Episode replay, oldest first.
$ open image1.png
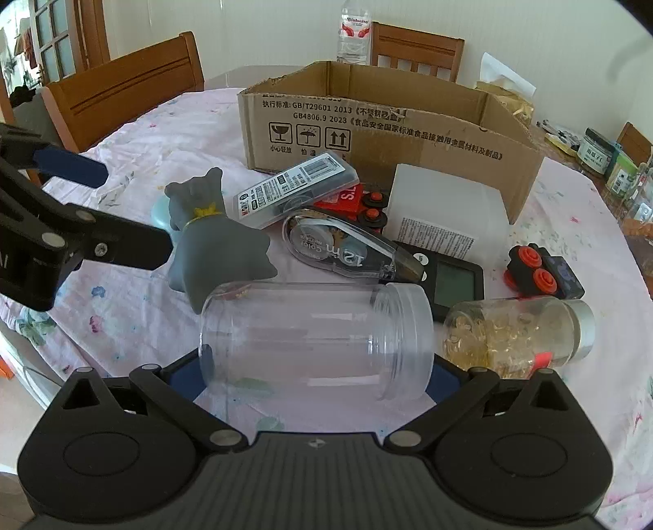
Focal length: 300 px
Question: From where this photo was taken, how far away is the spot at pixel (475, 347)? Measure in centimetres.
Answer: 12.5

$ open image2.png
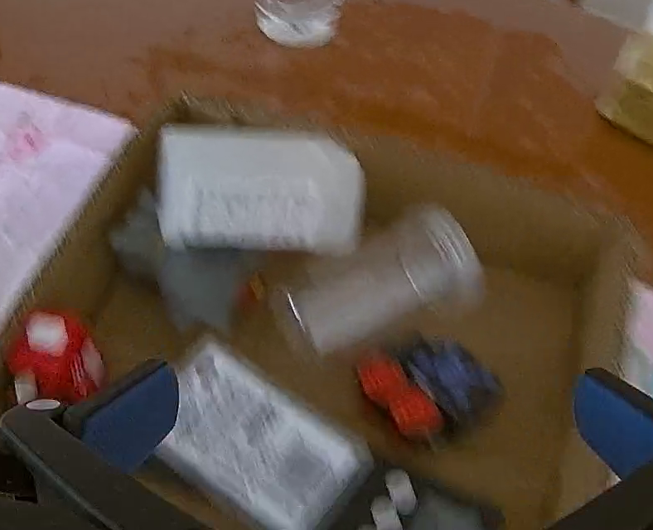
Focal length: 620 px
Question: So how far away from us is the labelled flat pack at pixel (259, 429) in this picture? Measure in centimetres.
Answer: 24.7

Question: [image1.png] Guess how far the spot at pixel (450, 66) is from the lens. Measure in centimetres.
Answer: 92.6

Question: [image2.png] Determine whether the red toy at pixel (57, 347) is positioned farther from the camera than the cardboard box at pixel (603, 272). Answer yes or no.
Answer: No

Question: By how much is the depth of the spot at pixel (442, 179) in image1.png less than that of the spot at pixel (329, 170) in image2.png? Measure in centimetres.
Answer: 6.1

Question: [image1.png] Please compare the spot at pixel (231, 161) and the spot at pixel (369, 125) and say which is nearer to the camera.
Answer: spot at pixel (369, 125)

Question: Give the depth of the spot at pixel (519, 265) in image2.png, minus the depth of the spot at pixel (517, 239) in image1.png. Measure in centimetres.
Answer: 11.2

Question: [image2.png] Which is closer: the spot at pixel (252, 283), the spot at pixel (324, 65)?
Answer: spot at pixel (252, 283)

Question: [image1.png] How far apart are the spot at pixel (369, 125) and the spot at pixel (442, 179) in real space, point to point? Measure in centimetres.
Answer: 6.7

